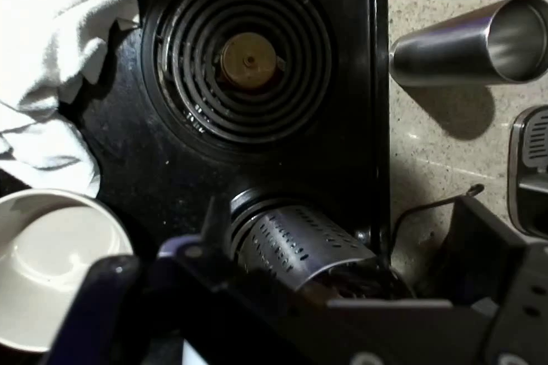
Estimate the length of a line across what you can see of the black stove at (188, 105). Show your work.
True span ≈ 36.1 cm
Edges: (71, 107), (387, 103)
Apparent span = √((387 − 71)² + (107 − 103)²) = 316 px
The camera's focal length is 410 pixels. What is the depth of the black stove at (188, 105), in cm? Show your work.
Depth = focal length × true span / apparent span = 410 × 36.1 / 316 = 46.8 cm
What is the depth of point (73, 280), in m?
0.450
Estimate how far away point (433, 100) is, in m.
0.566
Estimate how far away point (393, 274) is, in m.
0.315
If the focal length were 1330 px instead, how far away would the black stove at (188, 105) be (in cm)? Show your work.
Depth = focal length × true span / apparent span = 1330 × 36.1 / 316 = 151.9 cm
